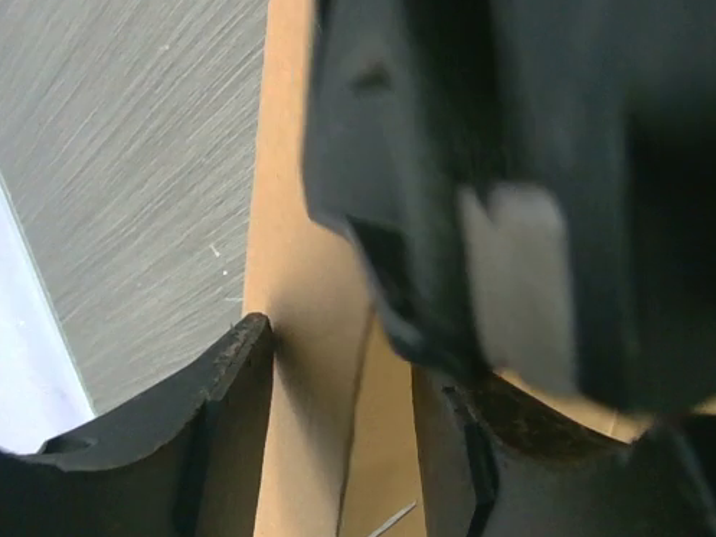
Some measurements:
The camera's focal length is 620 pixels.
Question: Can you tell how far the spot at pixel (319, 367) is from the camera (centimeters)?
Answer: That's 13.6 cm.

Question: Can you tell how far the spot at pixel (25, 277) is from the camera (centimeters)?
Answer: That's 66.4 cm.

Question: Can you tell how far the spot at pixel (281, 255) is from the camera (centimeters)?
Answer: That's 14.2 cm.

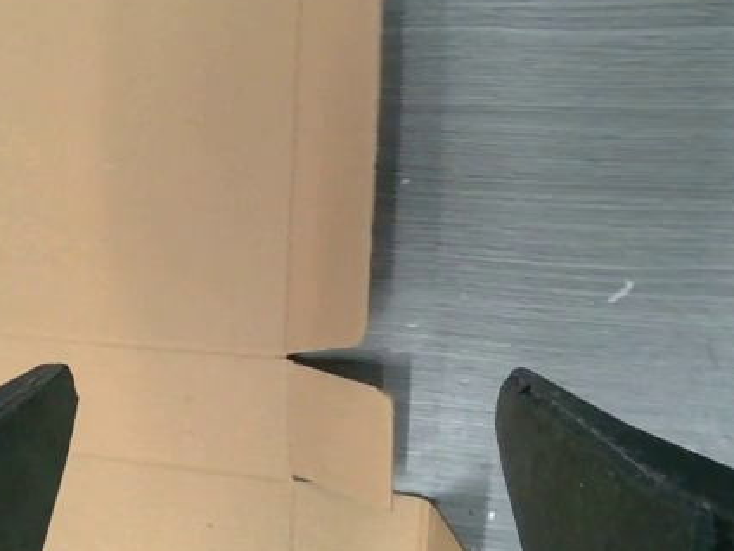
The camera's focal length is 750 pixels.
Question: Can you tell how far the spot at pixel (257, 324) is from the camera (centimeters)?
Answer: That's 35.0 cm.

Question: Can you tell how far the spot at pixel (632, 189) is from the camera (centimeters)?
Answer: That's 32.0 cm.

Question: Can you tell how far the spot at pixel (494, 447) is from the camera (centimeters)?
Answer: That's 33.6 cm.

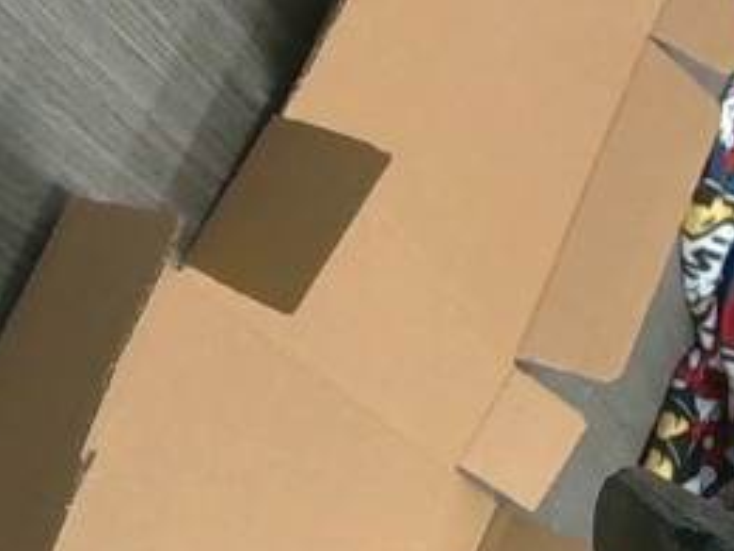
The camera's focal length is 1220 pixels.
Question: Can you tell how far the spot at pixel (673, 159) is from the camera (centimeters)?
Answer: That's 61.0 cm.

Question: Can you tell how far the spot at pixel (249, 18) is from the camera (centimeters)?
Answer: That's 36.9 cm.

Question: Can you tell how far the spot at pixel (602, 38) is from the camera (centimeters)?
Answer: That's 57.5 cm.

